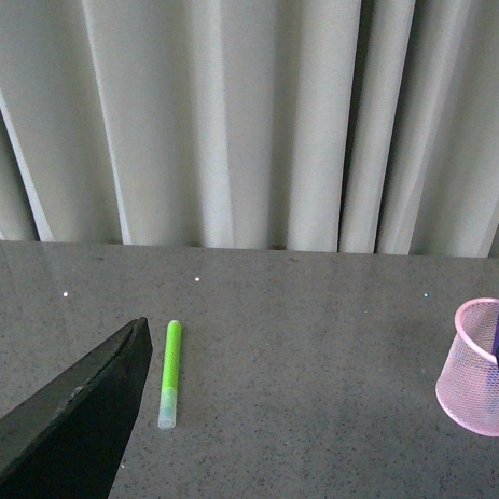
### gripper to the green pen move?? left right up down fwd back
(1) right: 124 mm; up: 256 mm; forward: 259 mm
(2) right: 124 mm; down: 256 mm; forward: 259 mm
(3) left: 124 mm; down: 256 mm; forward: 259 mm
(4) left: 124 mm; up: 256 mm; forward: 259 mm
3

